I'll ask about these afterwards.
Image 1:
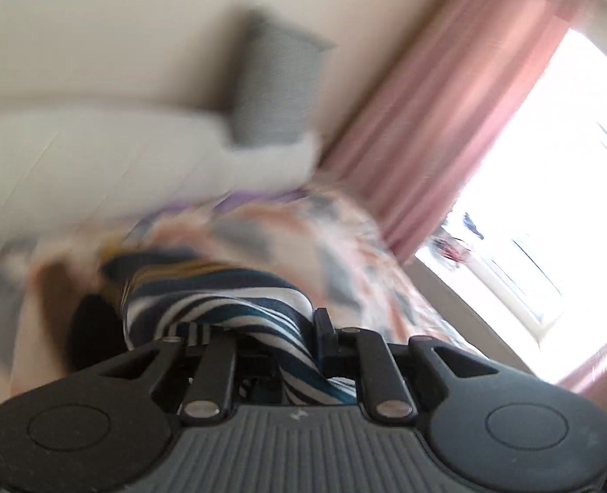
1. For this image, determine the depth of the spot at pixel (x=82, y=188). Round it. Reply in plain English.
It's about 50 centimeters away.
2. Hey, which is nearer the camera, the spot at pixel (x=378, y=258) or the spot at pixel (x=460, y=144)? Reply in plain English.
The spot at pixel (x=378, y=258), I think.
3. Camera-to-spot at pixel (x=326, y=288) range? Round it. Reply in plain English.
I'd say 71 centimeters.
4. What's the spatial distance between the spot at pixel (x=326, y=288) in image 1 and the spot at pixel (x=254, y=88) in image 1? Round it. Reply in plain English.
Approximately 57 centimeters.
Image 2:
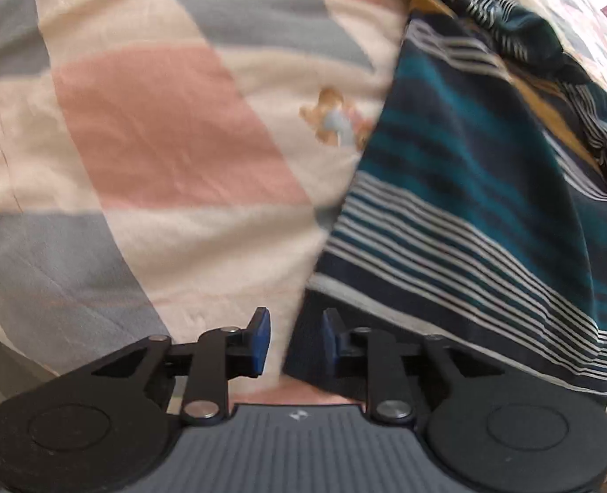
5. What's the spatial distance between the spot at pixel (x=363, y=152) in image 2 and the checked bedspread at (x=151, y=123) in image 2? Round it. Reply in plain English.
Around 18 centimeters, point to point.
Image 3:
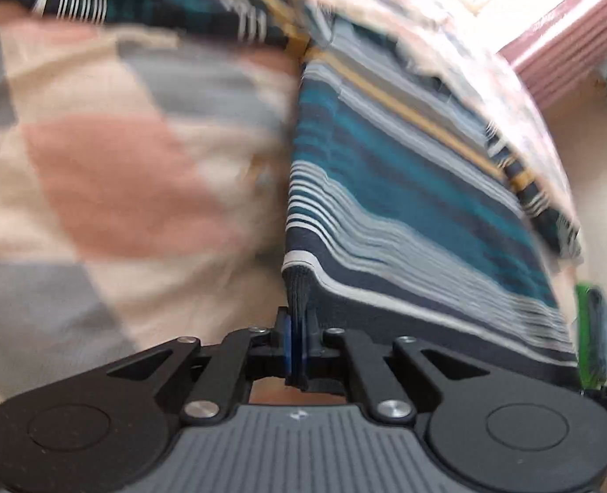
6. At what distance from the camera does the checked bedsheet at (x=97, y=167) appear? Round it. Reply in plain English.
It's roughly 23 centimeters from the lens.
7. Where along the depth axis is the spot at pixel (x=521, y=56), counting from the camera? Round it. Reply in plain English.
About 141 centimeters from the camera.
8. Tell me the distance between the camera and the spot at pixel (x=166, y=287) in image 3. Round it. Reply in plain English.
I'd say 23 centimeters.
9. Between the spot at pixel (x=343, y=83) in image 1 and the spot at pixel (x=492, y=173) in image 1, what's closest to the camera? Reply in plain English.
Going with the spot at pixel (x=343, y=83) in image 1.
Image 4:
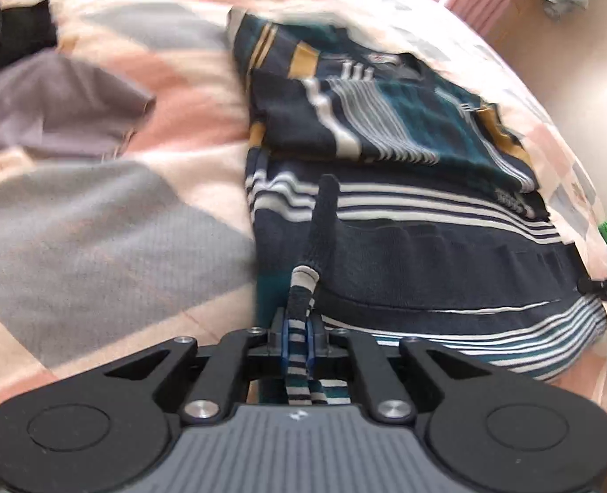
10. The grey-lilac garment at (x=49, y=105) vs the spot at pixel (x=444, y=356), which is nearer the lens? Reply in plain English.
I'd say the spot at pixel (x=444, y=356).
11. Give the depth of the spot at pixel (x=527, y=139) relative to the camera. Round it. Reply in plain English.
Around 48 centimeters.
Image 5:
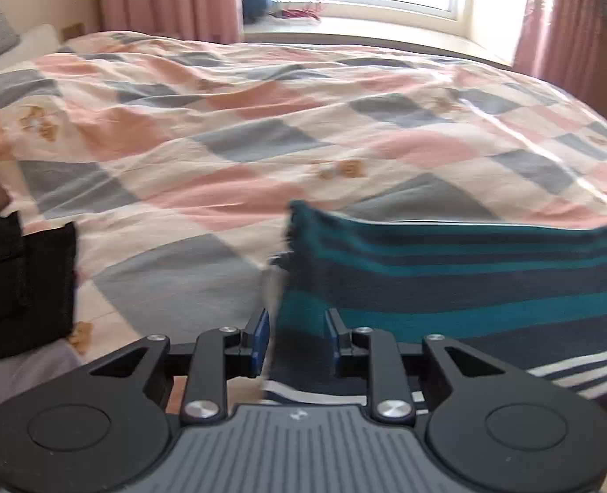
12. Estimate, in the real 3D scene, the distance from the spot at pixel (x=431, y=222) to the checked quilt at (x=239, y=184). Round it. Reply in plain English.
About 22 centimeters.
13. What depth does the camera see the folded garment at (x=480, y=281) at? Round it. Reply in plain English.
27 centimeters or so.
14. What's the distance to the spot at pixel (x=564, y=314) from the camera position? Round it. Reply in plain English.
Estimated at 23 centimeters.
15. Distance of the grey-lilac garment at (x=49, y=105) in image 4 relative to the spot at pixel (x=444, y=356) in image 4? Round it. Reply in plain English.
~28 centimeters
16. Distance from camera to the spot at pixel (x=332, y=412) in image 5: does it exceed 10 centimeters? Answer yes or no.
No
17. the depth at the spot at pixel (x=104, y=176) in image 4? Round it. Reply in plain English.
About 16 centimeters from the camera.
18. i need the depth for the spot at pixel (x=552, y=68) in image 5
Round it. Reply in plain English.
I'd say 112 centimeters.
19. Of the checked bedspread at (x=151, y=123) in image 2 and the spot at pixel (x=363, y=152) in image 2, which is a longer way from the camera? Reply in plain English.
Farther: the spot at pixel (x=363, y=152) in image 2
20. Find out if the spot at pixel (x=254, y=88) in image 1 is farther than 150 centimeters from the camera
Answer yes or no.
No
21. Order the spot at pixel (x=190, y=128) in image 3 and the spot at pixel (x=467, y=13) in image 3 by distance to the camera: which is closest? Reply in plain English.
Going with the spot at pixel (x=190, y=128) in image 3.
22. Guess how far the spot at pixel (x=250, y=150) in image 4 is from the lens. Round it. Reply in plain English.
It's 22 centimeters away.
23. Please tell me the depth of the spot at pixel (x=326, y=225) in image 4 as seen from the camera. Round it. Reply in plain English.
Roughly 18 centimeters from the viewpoint.
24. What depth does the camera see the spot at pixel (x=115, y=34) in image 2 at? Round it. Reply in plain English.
Maybe 23 centimeters.
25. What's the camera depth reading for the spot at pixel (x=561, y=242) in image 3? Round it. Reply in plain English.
64 centimeters, roughly.
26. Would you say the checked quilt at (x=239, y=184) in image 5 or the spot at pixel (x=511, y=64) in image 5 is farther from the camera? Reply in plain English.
The spot at pixel (x=511, y=64) in image 5 is the farther one.
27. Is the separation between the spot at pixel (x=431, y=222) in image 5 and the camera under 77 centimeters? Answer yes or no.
Yes
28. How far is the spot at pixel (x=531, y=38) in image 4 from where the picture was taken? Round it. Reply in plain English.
146 centimeters, roughly.
